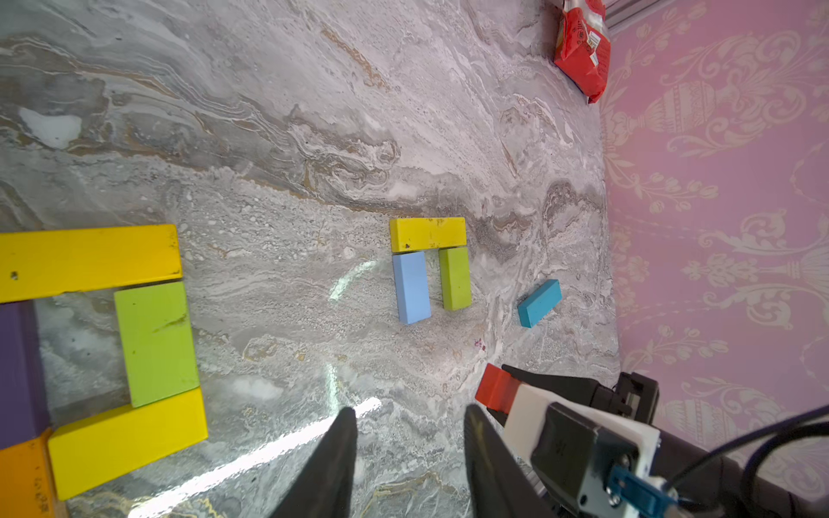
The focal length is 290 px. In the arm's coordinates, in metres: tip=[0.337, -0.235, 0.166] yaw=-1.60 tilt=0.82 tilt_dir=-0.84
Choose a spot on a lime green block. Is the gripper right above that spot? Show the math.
Lime green block: at (153, 315)
Spot straight below the gripper: (285, 337)
Error right in the picture ≈ -0.075 m
Error up in the picture ≈ 0.024 m
Picture right, in the arm's axes = (cos(yaw), sin(yaw)) = (cos(-1.60), sin(-1.60)) = (-0.029, -1.000)
Picture up, in the arm's axes = (-sin(yaw), cos(yaw)) = (1.000, -0.029)
Move = error right × picture right + error up × picture up = -0.075 × (-0.029, -1.000) + 0.024 × (1.000, -0.029) = (0.026, 0.074) m
New position = tip + move = (0.337, -0.235) + (0.026, 0.074) = (0.363, -0.161) m
Distance to move = √(0.026² + 0.074²) = 0.078 m
Lined up (within 0.02 m)? 0.078 ≥ 0.02, so no
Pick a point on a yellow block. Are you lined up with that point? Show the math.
Yellow block: at (102, 446)
Spot straight below the gripper: (285, 337)
Error right in the picture ≈ -0.093 m
Error up in the picture ≈ -0.038 m
Picture right, in the arm's axes = (cos(yaw), sin(yaw)) = (cos(-1.60), sin(-1.60)) = (-0.029, -1.000)
Picture up, in the arm's axes = (-sin(yaw), cos(yaw)) = (1.000, -0.029)
Move = error right × picture right + error up × picture up = -0.093 × (-0.029, -1.000) + (-0.038) × (1.000, -0.029) = (-0.035, 0.094) m
New position = tip + move = (0.337, -0.235) + (-0.035, 0.094) = (0.302, -0.141) m
Distance to move = √((-0.035)² + 0.094²) = 0.100 m
Lined up (within 0.02 m)? 0.100 ≥ 0.02, so no
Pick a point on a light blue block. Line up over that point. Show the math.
Light blue block: at (410, 263)
Spot straight below the gripper: (285, 337)
Error right in the picture ≈ 0.104 m
Error up in the picture ≈ 0.053 m
Picture right, in the arm's axes = (cos(yaw), sin(yaw)) = (cos(-1.60), sin(-1.60)) = (-0.029, -1.000)
Picture up, in the arm's axes = (-sin(yaw), cos(yaw)) = (1.000, -0.029)
Move = error right × picture right + error up × picture up = 0.104 × (-0.029, -1.000) + 0.053 × (1.000, -0.029) = (0.050, -0.106) m
New position = tip + move = (0.337, -0.235) + (0.050, -0.106) = (0.387, -0.341) m
Distance to move = √(0.050² + (-0.106)²) = 0.117 m
Lined up before the move (within 0.02 m)? 0.117 ≥ 0.02, so no
